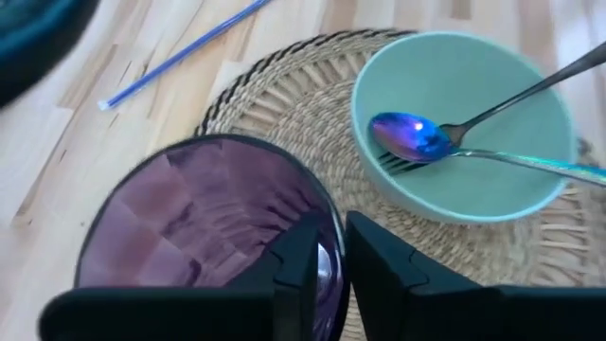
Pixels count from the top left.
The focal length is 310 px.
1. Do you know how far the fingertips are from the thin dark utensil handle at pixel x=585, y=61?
approx 22.8 centimetres
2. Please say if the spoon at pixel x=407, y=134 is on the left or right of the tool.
That's right.
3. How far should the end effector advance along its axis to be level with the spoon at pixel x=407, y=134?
Around 14.0 centimetres forward.
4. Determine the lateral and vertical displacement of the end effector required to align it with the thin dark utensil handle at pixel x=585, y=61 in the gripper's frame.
You'd move 18.2 centimetres right and 5.7 centimetres up.
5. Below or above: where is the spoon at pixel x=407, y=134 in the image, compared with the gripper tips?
The spoon at pixel x=407, y=134 appears above the gripper tips in the image.
